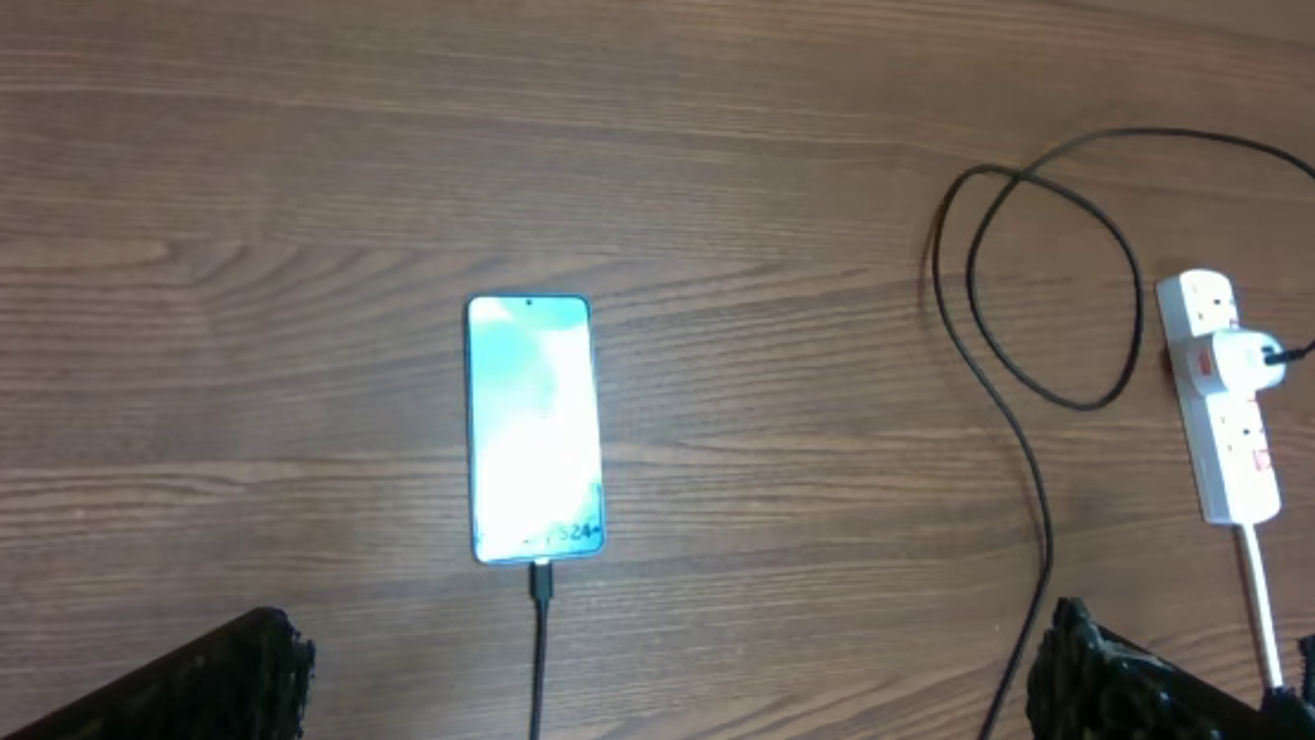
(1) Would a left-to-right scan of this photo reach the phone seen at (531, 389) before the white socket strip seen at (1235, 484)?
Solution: yes
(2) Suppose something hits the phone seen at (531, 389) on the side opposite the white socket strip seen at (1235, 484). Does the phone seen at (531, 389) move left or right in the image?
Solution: right
